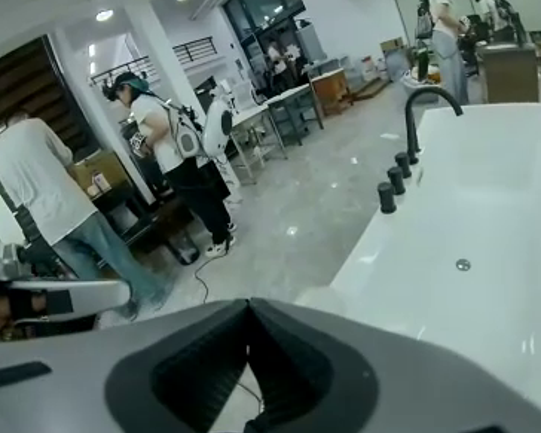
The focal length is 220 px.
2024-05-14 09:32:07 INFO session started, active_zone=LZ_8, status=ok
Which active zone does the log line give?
The log line gives the active zone as LZ_8.
How much distance lies between the spot at (98, 276) and the black faucet at (412, 127), point to point? Tell me briefly.
~75.2 inches
Please report the distance between the lens and the spot at (180, 244). Tell me briefly.
Around 75.4 inches.
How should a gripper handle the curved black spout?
Touch it gently and avoid pulling or twisting it, since it looks fixed in place and its finish could scratch.
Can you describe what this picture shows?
A wrist or gripper camera looks across a bright room with a shiny grey floor, where several people stand near tables and a white bathtub with black fittings is on the right.
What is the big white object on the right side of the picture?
A bathtub
Distance from camera to the black faucet at (412, 127): does it exceed 40 inches? Reply YES or NO.
NO
Tell me the distance between the spot at (75, 225) and the spot at (137, 94). Tell me briefly.
37.8 inches
